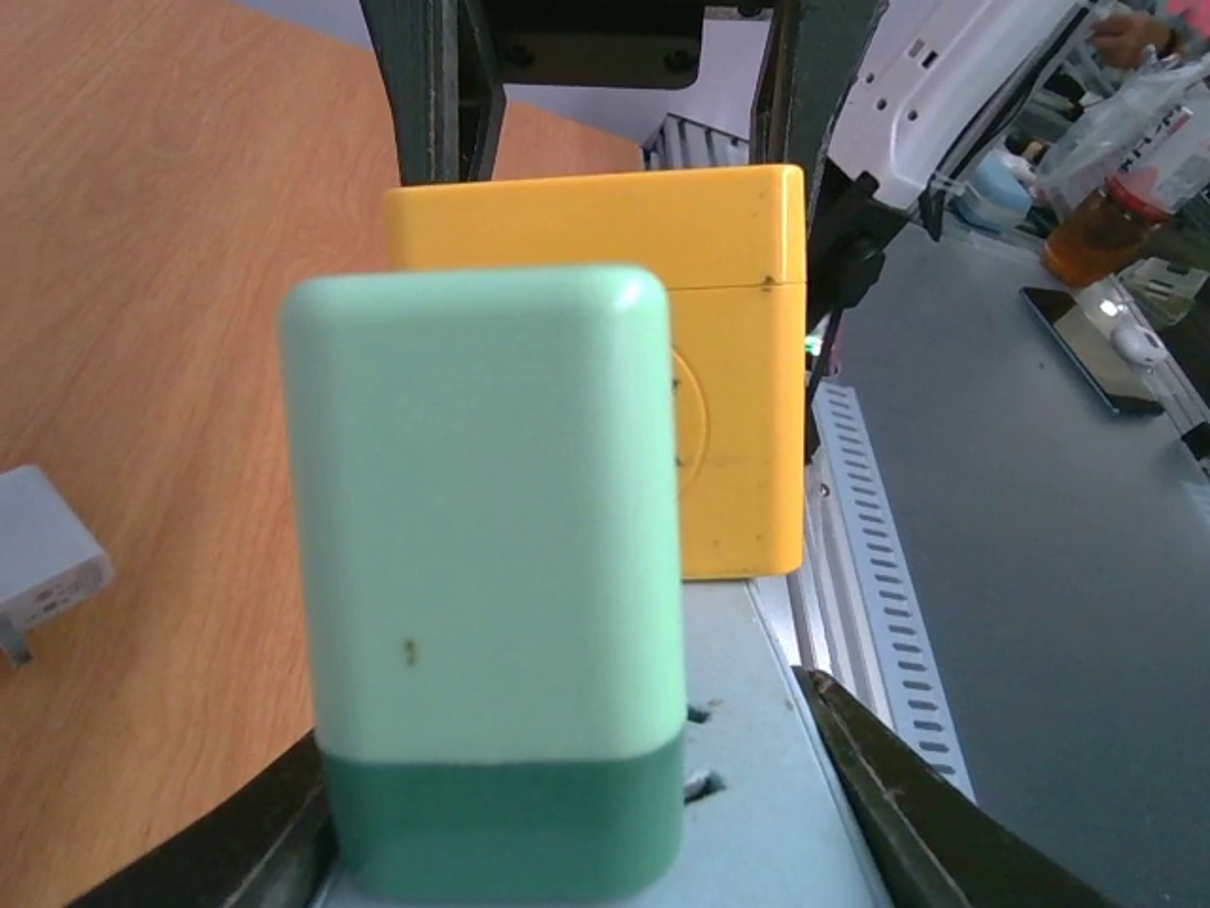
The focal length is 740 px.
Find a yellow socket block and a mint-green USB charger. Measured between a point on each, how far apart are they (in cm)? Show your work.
Yellow socket block: at (721, 231), depth ≈ 9.9 cm
Mint-green USB charger: at (481, 415), depth ≈ 5.7 cm
Difference in the image plane ≈ 3.7 cm
Depth difference = 9.9 - 5.7 = 4.2 cm
Straight-line distance = √(difference in the image plane² + depth difference²) = √(3.7² + 4.2²) = 5.6 cm
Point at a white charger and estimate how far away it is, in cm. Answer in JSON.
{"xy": [51, 562], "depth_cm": 27.0}
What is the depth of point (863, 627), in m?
0.420
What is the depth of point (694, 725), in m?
0.078
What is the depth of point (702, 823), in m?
0.067
